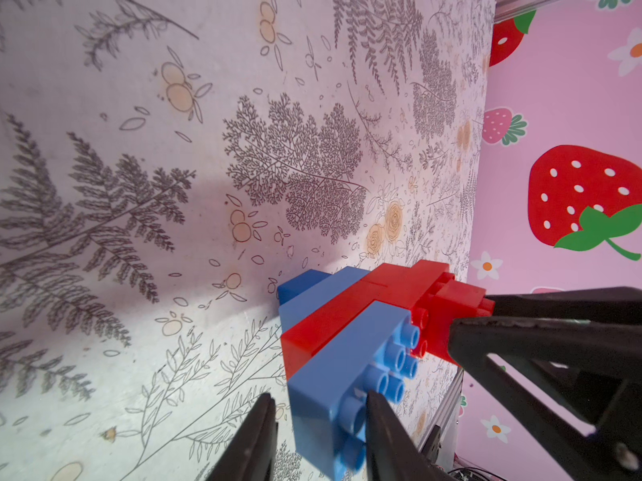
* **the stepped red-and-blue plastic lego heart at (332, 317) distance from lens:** 0.121 metres.
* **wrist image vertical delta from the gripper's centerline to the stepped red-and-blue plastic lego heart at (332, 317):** Up 0.008 metres.
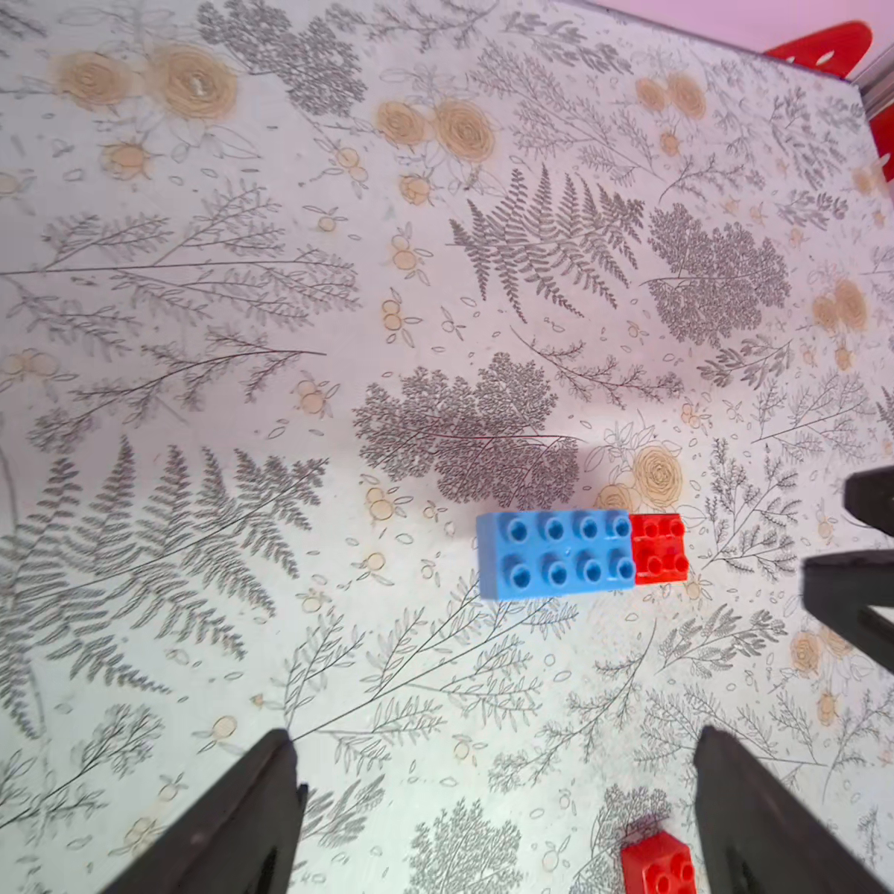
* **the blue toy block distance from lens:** 0.204 metres.
